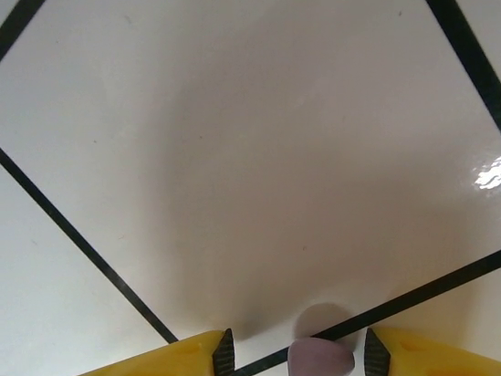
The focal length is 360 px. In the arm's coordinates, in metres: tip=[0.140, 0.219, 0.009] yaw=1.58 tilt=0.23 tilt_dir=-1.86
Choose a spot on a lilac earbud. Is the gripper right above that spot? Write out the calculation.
Lilac earbud: pixel (319, 364)
Going straight down, the gripper lands at: (299, 347)
Error right in the image ≈ 0.006 m
Error up in the image ≈ 0.000 m
Image right, in the arm's axes = (cos(yaw), sin(yaw)) = (cos(1.58), sin(1.58)) = (-0.009, 1.000)
Image up, in the arm's axes = (-sin(yaw), cos(yaw)) = (-1.000, -0.009)
Move = error right * image right + error up * image up = 0.006 * (-0.009, 1.000) + 0.000 * (-1.000, -0.009) = (0.000, 0.006) m
Target = tip + move = (0.140, 0.219) + (0.000, 0.006) = (0.140, 0.225) m
Length of the move = sqrt(0.000^2 + 0.006^2) = 0.006 m
Lined up (within 0.02 m)? 0.006 < 0.02, so yes
